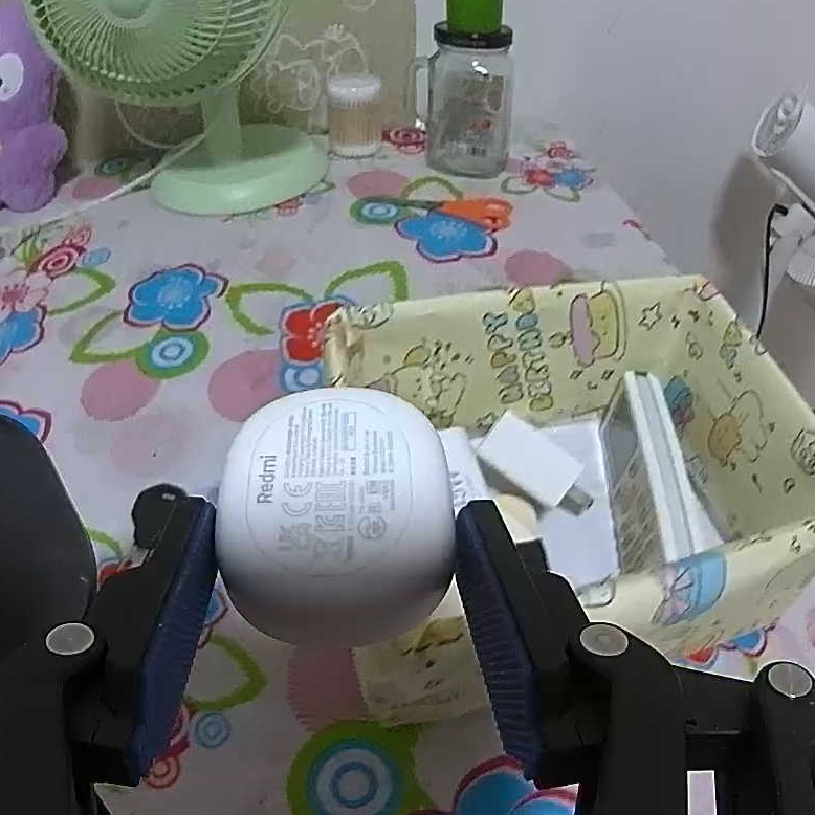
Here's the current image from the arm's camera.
[request] Compare the white case with the table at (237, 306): which one is closer to the camera?
[reply] the white case
[request] Could you tell me whether the white case would fit into a gap 0.69 inches wide? Write 1 for yes and 0 for no.
[reply] 0
